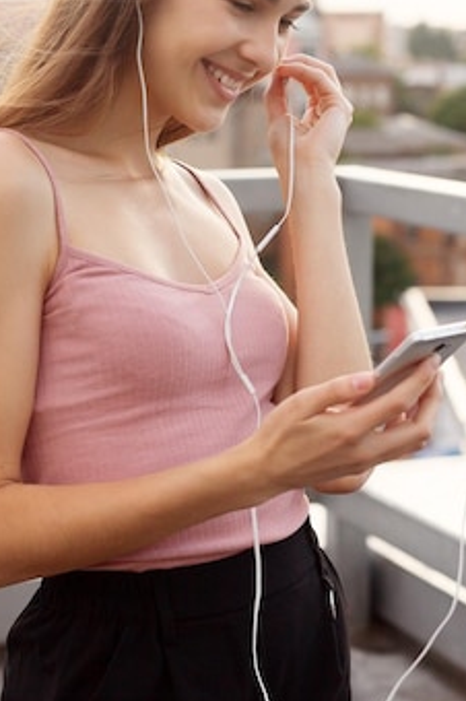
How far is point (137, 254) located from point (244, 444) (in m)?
0.21

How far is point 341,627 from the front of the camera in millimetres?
1358

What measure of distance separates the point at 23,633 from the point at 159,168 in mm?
428

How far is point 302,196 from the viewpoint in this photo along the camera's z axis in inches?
58.1

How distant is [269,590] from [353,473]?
180 mm

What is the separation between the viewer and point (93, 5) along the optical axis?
4.07 feet

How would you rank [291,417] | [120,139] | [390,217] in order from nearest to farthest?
[291,417], [120,139], [390,217]

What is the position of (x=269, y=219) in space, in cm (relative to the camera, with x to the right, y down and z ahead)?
(6, -23, 274)

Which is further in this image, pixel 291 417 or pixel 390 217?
pixel 390 217

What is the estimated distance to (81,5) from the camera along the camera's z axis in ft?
4.12

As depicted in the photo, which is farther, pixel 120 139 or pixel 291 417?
pixel 120 139

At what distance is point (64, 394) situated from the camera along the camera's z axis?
3.99 feet

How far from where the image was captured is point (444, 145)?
79911 millimetres

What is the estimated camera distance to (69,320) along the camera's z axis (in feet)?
3.93

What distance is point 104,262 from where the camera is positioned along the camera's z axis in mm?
1213

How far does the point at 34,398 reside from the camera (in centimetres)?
122

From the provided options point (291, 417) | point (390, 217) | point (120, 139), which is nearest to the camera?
point (291, 417)

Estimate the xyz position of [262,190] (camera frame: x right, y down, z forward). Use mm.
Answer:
(52, -280, 2739)

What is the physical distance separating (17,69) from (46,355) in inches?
10.3

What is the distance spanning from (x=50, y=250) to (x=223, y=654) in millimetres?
345

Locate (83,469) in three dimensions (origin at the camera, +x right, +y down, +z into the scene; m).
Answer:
(-0.12, 0.09, 1.23)

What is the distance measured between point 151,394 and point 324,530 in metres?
1.84

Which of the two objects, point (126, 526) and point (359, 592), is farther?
point (359, 592)
